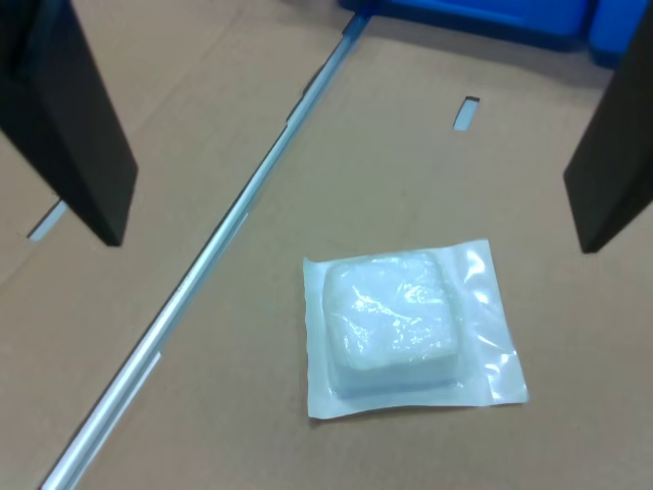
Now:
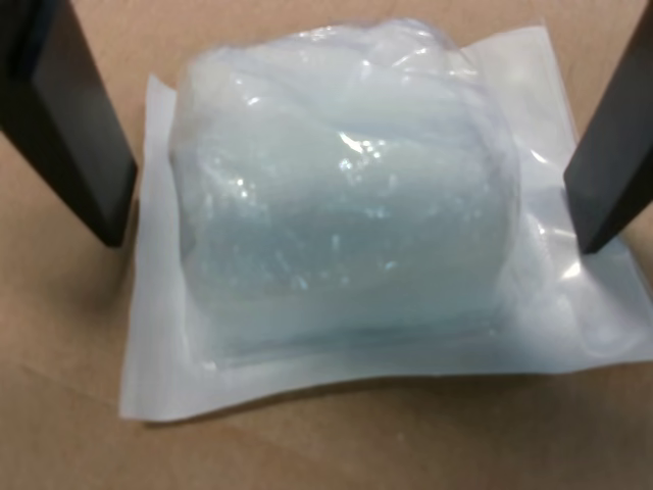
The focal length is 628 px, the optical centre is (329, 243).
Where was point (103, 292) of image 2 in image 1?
[292, 364]
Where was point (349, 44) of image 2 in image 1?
[398, 269]
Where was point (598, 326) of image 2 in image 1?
[498, 387]
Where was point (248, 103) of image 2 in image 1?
[359, 297]
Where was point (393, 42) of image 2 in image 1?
[416, 268]
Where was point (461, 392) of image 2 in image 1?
[441, 412]
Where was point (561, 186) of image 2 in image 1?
[489, 322]
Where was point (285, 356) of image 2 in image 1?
[371, 396]
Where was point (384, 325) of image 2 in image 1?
[410, 385]
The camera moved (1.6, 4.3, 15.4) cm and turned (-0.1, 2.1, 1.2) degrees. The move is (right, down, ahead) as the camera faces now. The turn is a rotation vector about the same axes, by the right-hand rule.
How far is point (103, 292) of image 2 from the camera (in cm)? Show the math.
In image 1: (292, 364)
Lens distortion: small
Without the rotation = (292, 364) rotated by (0.1, -2.1, -1.2) degrees = (271, 364)
Parallax in x = 271 - 103 = 168 px
Pixels from centre = 271 - 329 = -58 px
Depth = (focal length * move right - pixels from centre * move ahead) / parallax = (628 * 1.6 - (-58) * 15.4) / 168 = (1004.8 - (-893.2)) / 168 = 1898 / 168 = 11.3 cm
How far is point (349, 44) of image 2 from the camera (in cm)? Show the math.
In image 1: (398, 269)
Lens distortion: small
Without the rotation = (398, 269) rotated by (0.1, -2.1, -1.2) degrees = (375, 267)
Parallax in y = 267 - 44 = 223 px
Pixels from centre = 267 - 243 = 24 px
Depth = (focal length * move down - pixels from centre * move ahead) / parallax = (628 * 4.3 - 24 * 15.4) / 223 = (2700.4 - 369.6) / 223 = 2330.8 / 223 = 10.5 cm
